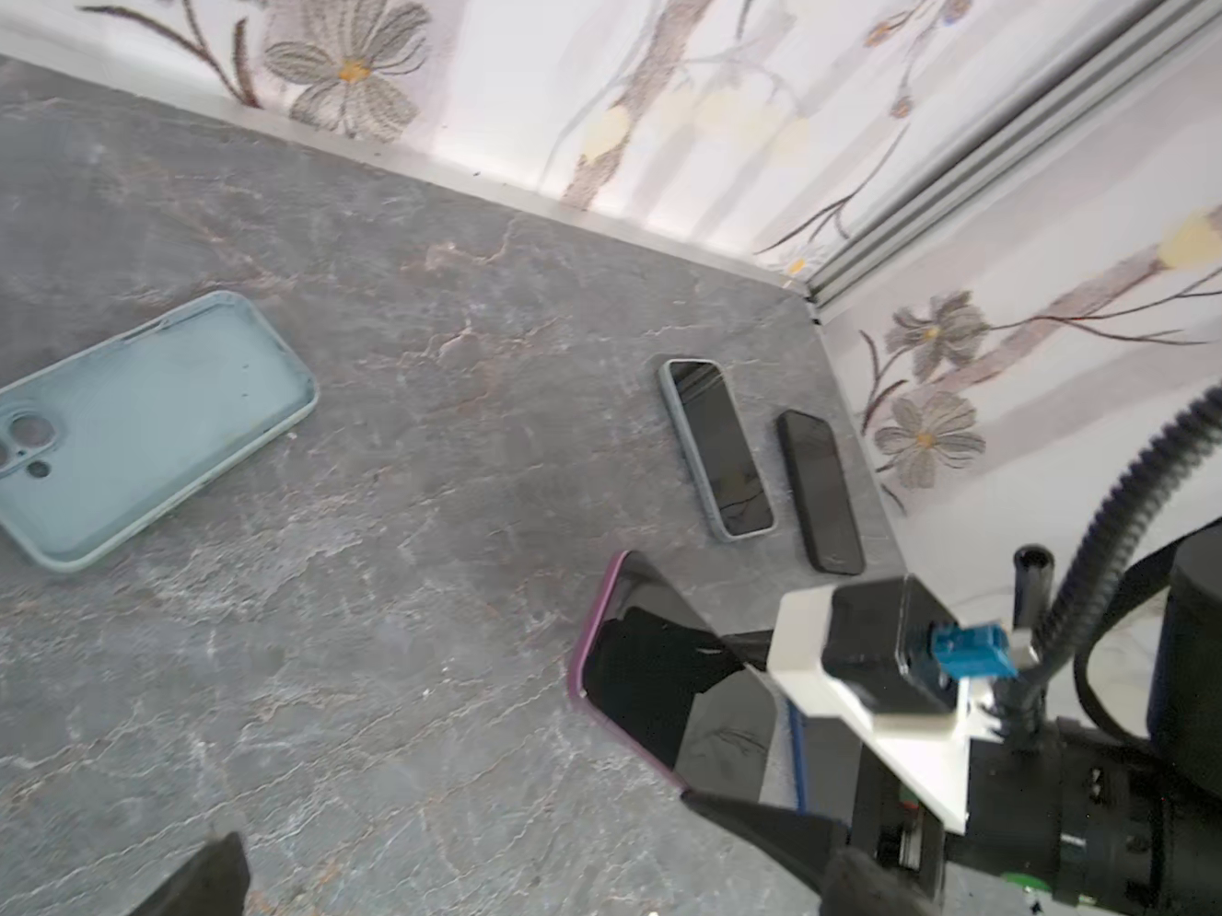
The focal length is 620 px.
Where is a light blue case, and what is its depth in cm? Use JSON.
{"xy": [80, 449], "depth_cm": 27.6}
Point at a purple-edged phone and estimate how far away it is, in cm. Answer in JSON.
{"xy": [657, 676], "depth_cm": 27.4}
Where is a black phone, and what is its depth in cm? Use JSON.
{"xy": [805, 434], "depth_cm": 59.2}
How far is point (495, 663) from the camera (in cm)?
35.1
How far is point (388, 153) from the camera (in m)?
0.457
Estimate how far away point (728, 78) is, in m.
0.499
